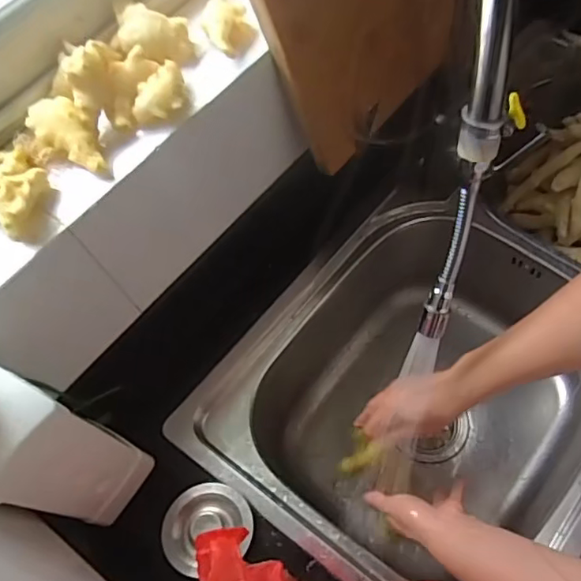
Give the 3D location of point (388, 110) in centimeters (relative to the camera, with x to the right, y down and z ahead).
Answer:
(11.1, -19.2, 62.1)

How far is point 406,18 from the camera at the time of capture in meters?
0.589

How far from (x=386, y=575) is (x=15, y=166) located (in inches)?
18.45

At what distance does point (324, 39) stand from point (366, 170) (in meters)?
0.240

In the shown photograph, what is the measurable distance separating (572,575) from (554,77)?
688 millimetres

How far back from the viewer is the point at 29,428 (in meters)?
0.400

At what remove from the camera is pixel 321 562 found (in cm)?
50.7

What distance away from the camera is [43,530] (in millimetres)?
464

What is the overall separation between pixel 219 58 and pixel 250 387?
32.7 cm

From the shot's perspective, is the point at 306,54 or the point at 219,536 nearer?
the point at 219,536

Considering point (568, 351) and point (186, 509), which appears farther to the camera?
point (186, 509)

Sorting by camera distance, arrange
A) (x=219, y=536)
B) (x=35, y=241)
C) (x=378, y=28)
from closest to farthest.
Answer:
(x=219, y=536) < (x=35, y=241) < (x=378, y=28)

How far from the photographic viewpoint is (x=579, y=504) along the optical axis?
0.508 meters

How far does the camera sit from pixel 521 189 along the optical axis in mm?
765

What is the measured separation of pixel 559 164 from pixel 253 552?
619 mm

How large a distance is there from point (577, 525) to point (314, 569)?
0.261 meters

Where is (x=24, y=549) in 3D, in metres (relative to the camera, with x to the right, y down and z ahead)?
(-0.186, 0.186, 0.413)

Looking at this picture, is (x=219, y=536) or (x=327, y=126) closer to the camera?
(x=219, y=536)

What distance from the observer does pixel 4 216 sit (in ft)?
1.410

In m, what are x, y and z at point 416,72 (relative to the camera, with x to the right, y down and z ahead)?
(0.142, -0.234, 0.626)

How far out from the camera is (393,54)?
1.968ft

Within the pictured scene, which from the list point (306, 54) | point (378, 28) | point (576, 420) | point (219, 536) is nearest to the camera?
point (219, 536)

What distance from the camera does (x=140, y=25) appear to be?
1.655ft
